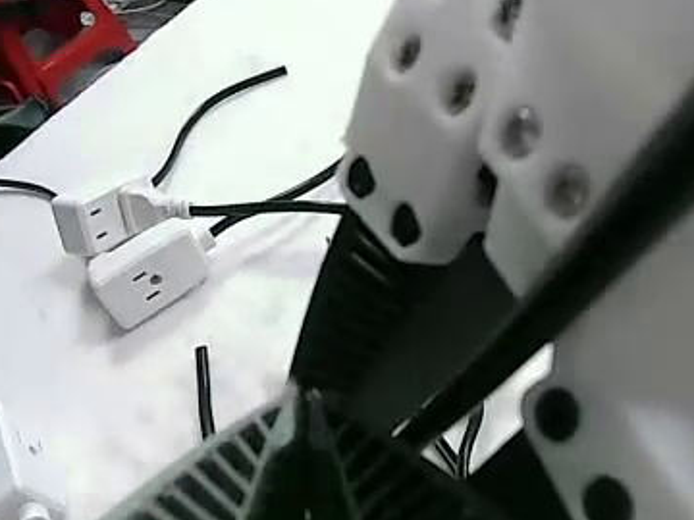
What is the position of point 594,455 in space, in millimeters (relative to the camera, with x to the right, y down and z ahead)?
(26, 21, 94)

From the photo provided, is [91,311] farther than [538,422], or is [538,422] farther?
[91,311]

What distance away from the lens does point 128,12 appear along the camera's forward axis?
134.9cm

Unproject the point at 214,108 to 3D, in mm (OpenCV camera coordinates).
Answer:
(-66, -75, 433)

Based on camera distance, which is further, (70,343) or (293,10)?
(293,10)

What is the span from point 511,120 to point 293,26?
1.270 feet

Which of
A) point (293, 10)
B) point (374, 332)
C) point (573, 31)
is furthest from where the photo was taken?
point (293, 10)

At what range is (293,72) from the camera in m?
0.437

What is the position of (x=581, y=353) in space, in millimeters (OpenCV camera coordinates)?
(25, 10, 93)

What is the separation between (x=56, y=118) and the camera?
1.524 ft

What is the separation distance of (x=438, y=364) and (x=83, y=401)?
24.4 cm

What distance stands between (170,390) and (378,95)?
234mm

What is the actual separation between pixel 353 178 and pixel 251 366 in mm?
211

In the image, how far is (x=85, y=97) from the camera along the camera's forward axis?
0.469 metres

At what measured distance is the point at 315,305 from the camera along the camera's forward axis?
13.3 centimetres

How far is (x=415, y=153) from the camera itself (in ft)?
0.367

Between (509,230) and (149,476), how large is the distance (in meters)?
0.239

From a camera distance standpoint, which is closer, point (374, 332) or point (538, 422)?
point (538, 422)

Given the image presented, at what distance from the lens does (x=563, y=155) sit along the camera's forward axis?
0.286 feet

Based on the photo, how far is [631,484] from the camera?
0.090 m

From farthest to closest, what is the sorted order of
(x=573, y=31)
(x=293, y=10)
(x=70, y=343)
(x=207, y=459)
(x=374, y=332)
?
(x=293, y=10)
(x=70, y=343)
(x=374, y=332)
(x=207, y=459)
(x=573, y=31)

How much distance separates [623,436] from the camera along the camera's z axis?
0.090 meters

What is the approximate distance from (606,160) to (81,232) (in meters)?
0.312
